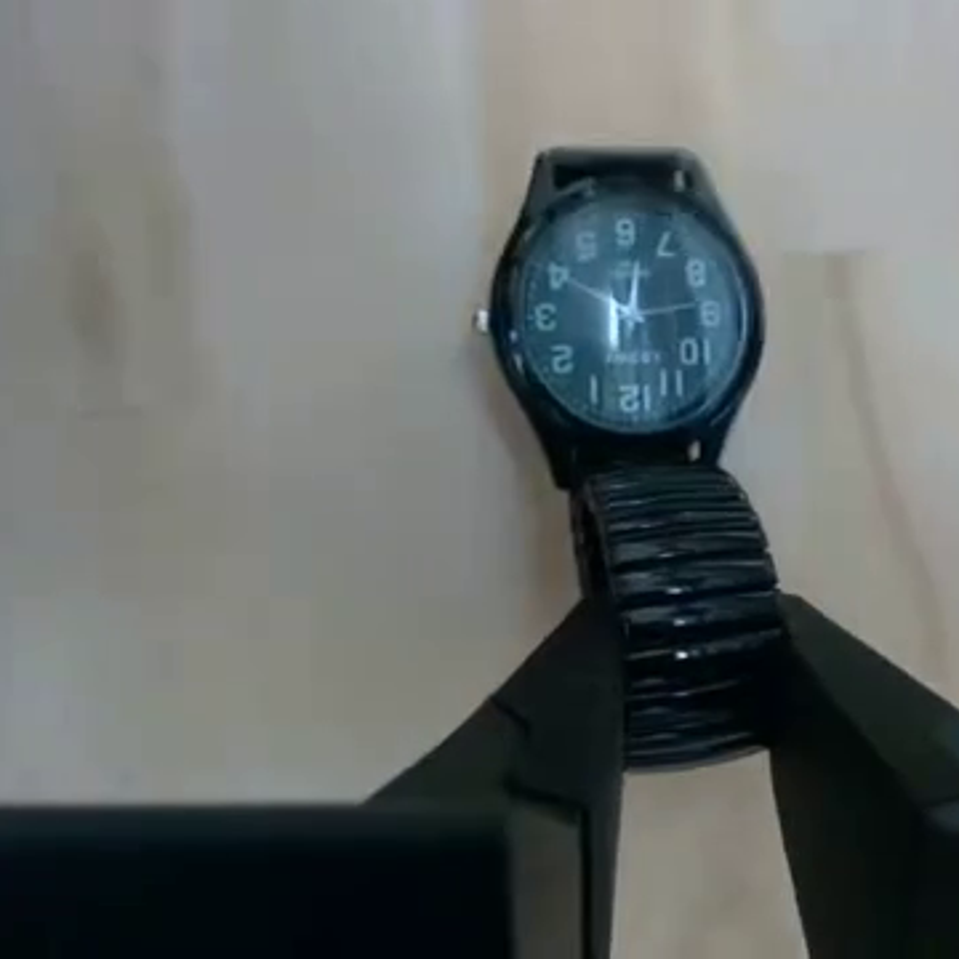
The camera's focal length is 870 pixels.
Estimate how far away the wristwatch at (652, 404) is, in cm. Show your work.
True span: about 7.6 cm
Edges: (567, 149), (766, 742)
Apparent span = sqrt((766 - 567)^2 + (742 - 149)^2) = 625 px
Distance = focal length * true span / apparent span = 870 * 7.6 / 625 = 10.6 cm
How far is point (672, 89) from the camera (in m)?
0.133
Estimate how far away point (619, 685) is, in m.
0.081
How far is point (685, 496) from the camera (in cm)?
10.1
